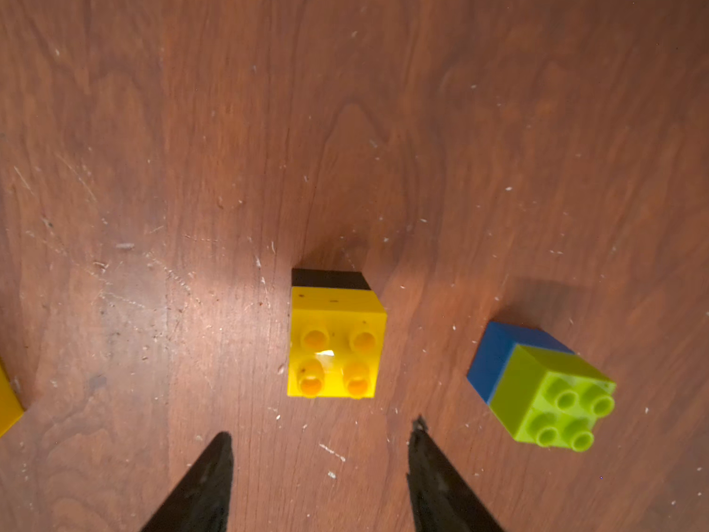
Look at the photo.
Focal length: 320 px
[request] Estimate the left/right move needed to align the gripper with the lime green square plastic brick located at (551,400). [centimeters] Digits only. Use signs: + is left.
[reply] -8.3
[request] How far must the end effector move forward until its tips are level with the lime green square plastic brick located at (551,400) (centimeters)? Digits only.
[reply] 2.5
